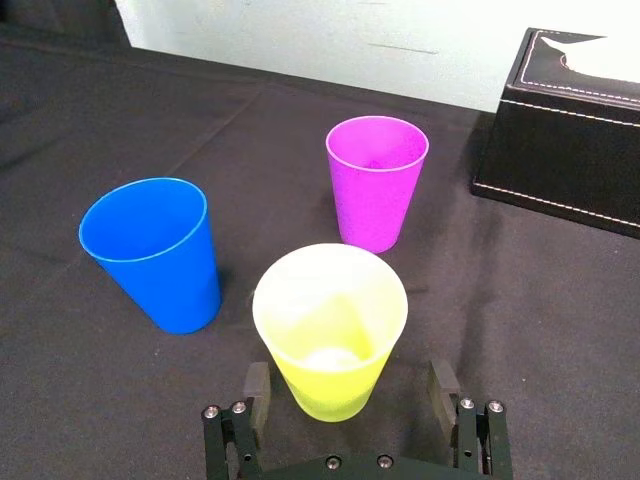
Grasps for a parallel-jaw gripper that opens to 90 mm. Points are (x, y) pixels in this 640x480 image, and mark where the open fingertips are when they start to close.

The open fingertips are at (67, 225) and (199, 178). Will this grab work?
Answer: No

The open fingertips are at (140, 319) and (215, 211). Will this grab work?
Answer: Yes

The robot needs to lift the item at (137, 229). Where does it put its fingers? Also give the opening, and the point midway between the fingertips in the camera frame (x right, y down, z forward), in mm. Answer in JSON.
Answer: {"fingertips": [[84, 286], [231, 224]], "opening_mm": 85, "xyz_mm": [-90, 4, 221]}

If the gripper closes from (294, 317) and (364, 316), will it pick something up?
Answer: No

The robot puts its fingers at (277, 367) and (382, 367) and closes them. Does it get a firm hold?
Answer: No

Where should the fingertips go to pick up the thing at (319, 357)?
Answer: [[238, 337], [421, 335]]

